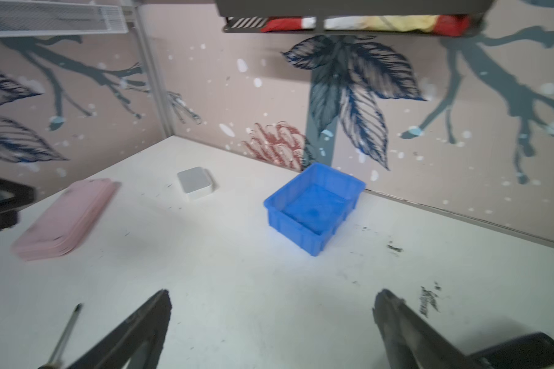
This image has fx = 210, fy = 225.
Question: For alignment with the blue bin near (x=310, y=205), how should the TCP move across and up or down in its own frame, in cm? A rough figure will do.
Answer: 8 centimeters right and 17 centimeters down.

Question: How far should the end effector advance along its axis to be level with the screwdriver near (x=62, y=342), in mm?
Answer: About 96 millimeters.

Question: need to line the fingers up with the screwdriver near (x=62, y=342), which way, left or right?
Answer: Left.

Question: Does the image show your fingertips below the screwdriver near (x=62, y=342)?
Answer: No.

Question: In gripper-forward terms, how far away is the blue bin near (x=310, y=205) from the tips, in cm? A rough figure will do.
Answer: About 35 centimeters.

